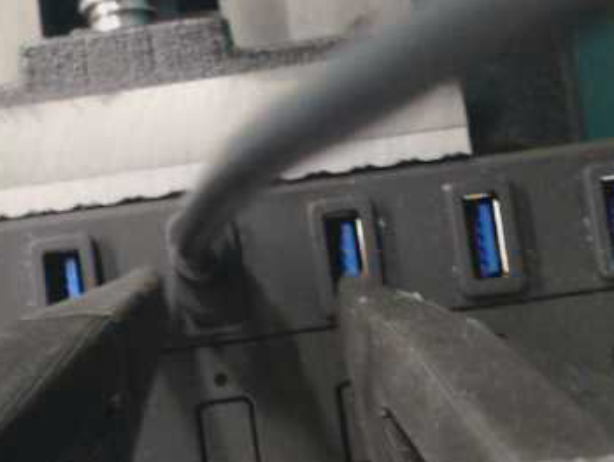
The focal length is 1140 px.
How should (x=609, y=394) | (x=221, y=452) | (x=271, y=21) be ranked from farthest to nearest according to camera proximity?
(x=271, y=21), (x=221, y=452), (x=609, y=394)

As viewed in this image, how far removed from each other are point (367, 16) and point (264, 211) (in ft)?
0.164

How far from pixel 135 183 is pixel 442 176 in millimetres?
46

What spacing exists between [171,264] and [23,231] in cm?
2.3

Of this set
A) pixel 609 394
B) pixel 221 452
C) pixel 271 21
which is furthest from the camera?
pixel 271 21

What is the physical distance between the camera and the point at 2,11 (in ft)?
0.653

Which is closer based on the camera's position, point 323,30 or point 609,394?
point 609,394

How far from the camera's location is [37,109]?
0.172 meters

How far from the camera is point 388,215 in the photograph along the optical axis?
0.561 feet

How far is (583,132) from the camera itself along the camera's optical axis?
22.2 centimetres

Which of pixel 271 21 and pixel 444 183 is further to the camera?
pixel 271 21

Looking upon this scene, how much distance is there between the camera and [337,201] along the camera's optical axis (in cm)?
17.0

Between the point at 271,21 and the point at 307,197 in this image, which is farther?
the point at 271,21

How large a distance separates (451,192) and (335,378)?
0.033m

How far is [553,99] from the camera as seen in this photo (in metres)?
0.221

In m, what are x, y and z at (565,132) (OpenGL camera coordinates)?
(0.049, 0.019, -0.221)

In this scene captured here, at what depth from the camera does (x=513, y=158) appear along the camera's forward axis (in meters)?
0.173

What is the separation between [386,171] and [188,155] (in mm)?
30

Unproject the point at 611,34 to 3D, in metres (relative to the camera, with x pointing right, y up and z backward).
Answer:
(0.061, 0.040, -0.235)

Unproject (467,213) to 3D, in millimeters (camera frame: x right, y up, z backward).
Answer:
(24, 3, -173)

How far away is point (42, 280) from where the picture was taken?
0.541 feet

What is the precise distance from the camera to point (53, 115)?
17.2 centimetres
